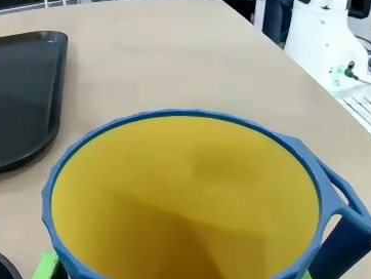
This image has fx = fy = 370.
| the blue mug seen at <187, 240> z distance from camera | 152 mm |
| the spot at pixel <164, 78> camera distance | 421 mm |
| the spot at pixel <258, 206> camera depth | 127 mm |
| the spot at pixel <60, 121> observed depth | 340 mm |
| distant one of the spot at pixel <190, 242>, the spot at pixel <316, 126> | The spot at pixel <316, 126> |
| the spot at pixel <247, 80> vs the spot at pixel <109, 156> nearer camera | The spot at pixel <109, 156> |
